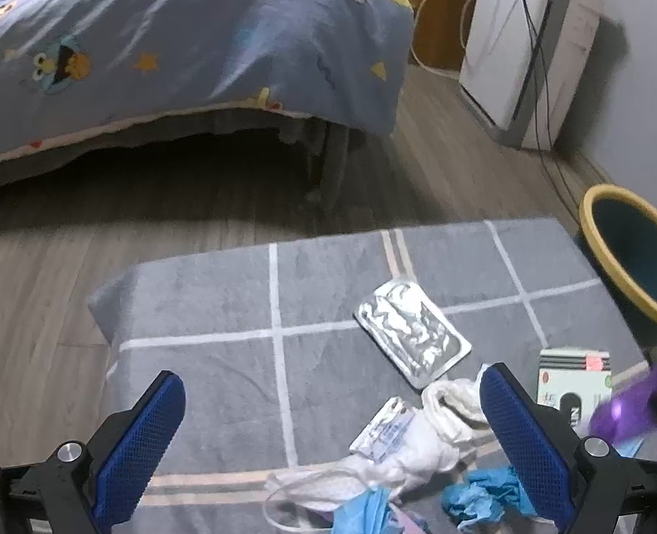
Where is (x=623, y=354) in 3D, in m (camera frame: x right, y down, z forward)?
(0.316, 0.094, 0.293)

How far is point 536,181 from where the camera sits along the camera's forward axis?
2.964ft

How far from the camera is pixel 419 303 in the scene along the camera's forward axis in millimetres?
324

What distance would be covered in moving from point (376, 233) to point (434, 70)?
4.536 ft

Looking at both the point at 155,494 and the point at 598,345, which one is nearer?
the point at 155,494

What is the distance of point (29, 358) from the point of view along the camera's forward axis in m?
0.48

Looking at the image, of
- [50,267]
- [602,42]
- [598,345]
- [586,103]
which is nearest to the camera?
[598,345]

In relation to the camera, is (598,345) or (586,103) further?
(586,103)

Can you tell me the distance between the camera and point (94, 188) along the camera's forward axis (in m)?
0.76

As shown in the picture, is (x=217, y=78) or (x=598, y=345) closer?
(x=598, y=345)

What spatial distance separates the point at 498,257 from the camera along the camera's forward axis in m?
0.37

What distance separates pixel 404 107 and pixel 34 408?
1.25 meters

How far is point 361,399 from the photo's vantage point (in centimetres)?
27.2

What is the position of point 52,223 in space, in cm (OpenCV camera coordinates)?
(-64.6, -10.2, 68.0)

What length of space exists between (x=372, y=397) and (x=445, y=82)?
1.42 m

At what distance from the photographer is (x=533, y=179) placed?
2.974 ft

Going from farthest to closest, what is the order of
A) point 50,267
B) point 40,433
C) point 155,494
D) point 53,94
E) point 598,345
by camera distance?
1. point 50,267
2. point 53,94
3. point 40,433
4. point 598,345
5. point 155,494

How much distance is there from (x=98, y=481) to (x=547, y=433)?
10.2 centimetres

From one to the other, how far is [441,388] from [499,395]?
181 mm

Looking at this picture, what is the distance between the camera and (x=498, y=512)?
0.19m

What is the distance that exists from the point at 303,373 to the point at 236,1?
0.57 metres

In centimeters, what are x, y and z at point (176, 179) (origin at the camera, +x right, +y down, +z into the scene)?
(-35.4, -20.4, 78.9)

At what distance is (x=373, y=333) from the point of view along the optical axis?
0.31 m
